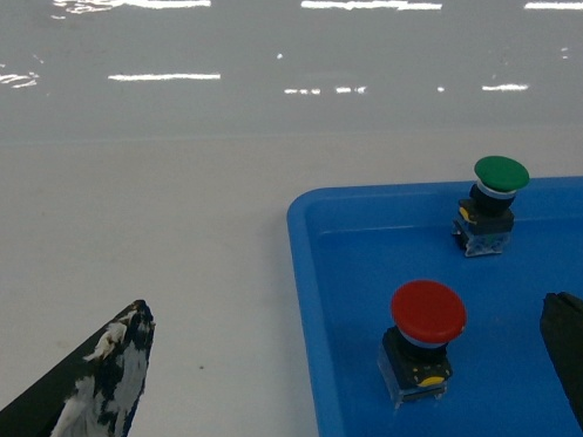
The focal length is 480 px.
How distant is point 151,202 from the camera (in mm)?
423

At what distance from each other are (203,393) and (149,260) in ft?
0.406

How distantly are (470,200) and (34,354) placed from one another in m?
0.321

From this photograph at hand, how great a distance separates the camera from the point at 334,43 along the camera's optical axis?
1.624 ft

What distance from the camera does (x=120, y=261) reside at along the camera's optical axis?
14.52 inches

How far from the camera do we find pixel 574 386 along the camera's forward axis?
0.298 ft

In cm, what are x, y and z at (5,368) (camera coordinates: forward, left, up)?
(30.0, 17.8, -9.4)

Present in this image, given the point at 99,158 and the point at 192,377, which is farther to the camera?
the point at 99,158

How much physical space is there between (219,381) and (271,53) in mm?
340

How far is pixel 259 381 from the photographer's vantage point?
11.50 inches

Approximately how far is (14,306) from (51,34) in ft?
0.917

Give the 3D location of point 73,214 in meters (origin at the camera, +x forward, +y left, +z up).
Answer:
(0.409, 0.186, 0.003)

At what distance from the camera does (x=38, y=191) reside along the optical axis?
1.415ft

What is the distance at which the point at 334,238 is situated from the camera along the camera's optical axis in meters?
0.384

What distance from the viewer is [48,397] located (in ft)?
0.236

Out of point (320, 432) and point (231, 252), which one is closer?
point (320, 432)

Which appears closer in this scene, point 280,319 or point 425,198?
point 280,319

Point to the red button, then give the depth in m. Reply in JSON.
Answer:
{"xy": [428, 315], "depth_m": 0.235}
